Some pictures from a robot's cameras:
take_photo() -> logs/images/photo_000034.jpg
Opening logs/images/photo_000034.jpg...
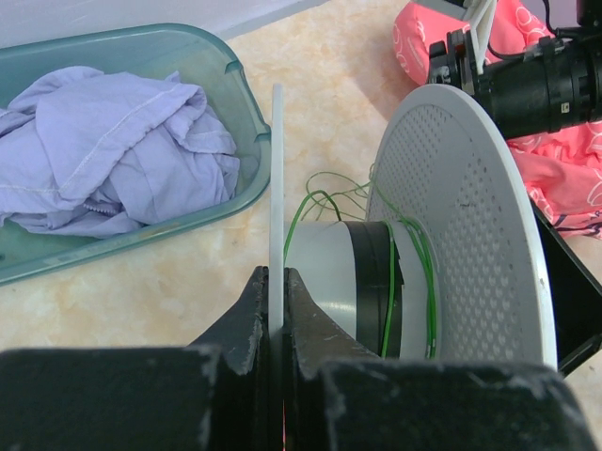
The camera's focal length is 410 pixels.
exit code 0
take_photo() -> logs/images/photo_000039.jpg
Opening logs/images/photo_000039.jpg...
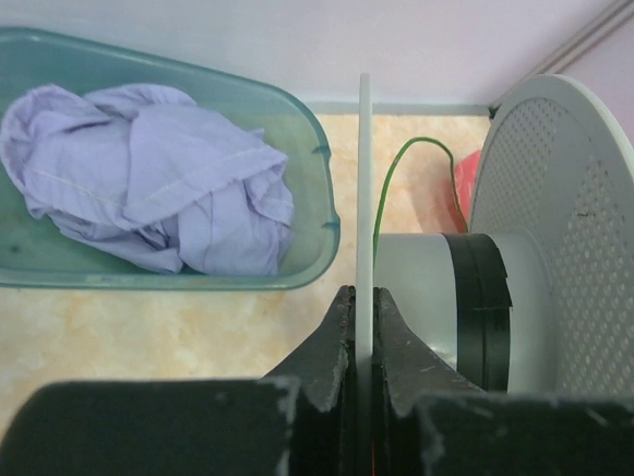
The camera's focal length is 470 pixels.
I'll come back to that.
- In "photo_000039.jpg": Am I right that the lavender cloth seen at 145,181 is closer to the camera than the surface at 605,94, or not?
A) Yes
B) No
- A) Yes
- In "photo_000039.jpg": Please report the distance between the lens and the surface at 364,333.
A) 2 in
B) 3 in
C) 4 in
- C) 4 in
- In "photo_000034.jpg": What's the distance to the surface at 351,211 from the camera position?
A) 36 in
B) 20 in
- B) 20 in
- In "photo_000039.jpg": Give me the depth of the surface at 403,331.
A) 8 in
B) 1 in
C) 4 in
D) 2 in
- C) 4 in
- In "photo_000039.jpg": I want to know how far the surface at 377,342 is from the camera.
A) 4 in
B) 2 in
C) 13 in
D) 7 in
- A) 4 in
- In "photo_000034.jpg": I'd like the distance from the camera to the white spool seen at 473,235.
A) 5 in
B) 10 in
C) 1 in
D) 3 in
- A) 5 in
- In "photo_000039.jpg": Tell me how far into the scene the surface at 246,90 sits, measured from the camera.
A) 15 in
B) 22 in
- B) 22 in
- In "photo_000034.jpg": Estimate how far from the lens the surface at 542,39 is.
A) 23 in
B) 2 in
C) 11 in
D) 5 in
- C) 11 in
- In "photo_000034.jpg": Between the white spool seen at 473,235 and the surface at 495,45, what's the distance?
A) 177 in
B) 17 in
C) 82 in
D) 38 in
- B) 17 in
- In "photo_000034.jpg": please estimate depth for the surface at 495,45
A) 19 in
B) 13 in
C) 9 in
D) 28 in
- A) 19 in
